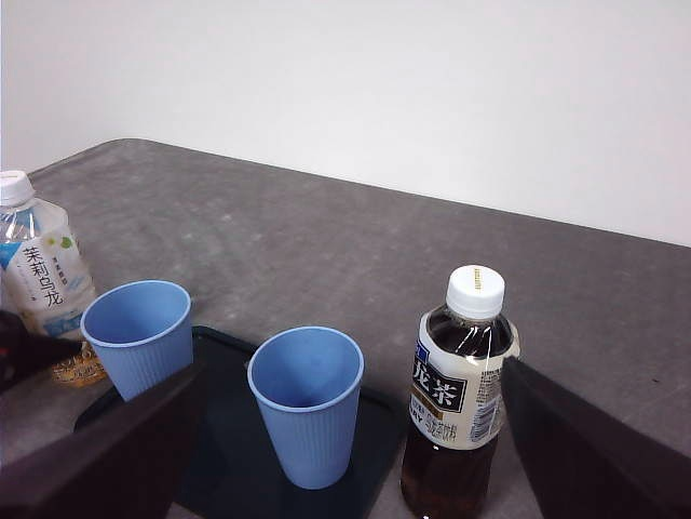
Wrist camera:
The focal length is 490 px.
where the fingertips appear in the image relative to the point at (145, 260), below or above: Below.
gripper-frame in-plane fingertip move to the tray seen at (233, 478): Left: 9.7 cm, then down: 23.4 cm.
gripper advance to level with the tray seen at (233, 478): 19.7 cm.
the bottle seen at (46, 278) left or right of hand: Left.
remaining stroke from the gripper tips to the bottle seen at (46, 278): 26.4 cm.
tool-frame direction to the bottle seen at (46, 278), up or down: Down.
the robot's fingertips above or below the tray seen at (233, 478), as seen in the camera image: Above.
